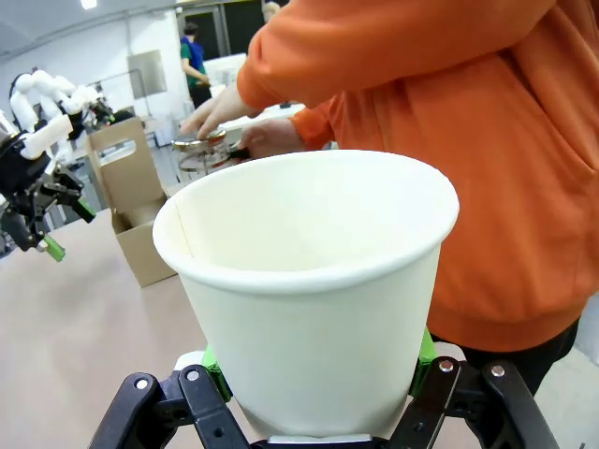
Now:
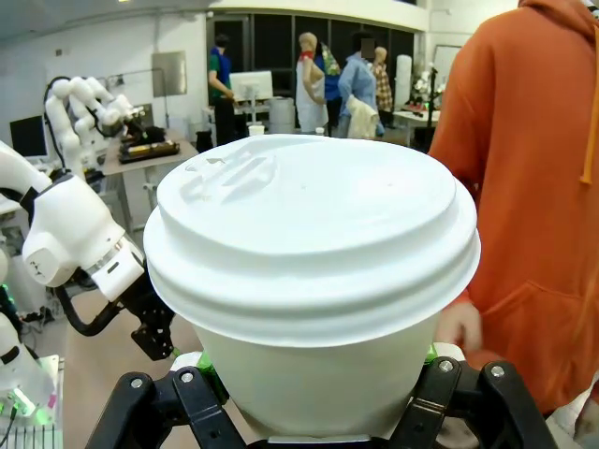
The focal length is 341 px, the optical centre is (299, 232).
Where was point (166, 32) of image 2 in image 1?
[137, 33]
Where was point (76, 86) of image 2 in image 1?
[38, 79]
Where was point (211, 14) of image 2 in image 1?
[180, 9]
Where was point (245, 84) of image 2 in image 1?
[222, 70]
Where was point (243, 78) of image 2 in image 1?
[219, 64]
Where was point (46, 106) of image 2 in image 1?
[11, 102]
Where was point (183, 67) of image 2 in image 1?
[160, 65]
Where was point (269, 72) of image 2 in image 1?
[243, 55]
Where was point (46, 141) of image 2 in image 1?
hidden
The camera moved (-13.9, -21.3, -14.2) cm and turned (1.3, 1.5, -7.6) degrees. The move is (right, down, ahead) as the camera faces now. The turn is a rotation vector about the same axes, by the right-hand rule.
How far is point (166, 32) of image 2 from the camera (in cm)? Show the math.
Same point in image 1: (137, 33)
Lens distortion: too large to triangulate
Estimated depth ~ 487.2 cm
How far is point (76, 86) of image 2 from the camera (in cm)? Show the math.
Same point in image 1: (38, 79)
Lens distortion: too large to triangulate
Estimated depth ~ 155.4 cm
